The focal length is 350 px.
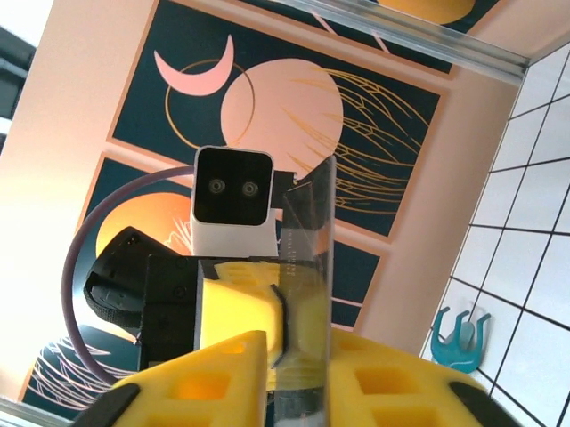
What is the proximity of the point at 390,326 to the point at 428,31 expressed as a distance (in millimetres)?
589

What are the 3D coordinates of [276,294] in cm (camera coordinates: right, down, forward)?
(-0.3, 2.7, 12.1)

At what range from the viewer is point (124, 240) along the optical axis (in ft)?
0.818

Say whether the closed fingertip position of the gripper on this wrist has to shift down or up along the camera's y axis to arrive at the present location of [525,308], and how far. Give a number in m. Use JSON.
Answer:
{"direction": "down", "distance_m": 0.078}

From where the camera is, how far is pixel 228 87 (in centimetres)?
72.1

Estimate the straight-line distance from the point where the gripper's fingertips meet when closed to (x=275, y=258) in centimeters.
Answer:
9.3

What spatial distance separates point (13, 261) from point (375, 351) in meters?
0.897

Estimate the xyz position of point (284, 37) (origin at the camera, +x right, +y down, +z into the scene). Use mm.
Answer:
(0, -368, 717)

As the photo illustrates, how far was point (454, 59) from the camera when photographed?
691 millimetres

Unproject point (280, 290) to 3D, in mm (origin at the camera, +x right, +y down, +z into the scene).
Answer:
(-1, 25, 120)

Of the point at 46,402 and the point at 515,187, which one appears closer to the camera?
the point at 515,187

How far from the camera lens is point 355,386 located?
0.204 ft

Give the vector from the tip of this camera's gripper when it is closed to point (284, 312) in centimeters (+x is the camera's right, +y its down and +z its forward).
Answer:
(-0.2, -0.4, 2.0)

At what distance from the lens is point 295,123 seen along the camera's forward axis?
722 mm

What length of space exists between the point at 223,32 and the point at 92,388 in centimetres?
79.8

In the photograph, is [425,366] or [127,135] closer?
[425,366]

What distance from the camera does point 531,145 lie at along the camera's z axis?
532 mm

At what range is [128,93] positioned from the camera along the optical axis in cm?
72.8

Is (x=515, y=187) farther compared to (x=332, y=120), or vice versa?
(x=332, y=120)

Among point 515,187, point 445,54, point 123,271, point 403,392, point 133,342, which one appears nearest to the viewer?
point 403,392

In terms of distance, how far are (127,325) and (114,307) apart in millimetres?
18

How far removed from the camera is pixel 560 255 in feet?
1.321

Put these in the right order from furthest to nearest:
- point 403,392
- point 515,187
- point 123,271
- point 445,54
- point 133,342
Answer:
point 133,342 > point 445,54 > point 515,187 > point 123,271 > point 403,392

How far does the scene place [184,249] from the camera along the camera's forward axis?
2.374 feet

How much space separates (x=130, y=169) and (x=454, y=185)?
0.663 m

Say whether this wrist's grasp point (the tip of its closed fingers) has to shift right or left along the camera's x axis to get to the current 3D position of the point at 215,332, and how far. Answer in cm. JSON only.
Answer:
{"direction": "left", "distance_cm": 2.6}

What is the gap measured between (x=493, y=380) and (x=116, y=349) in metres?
0.693
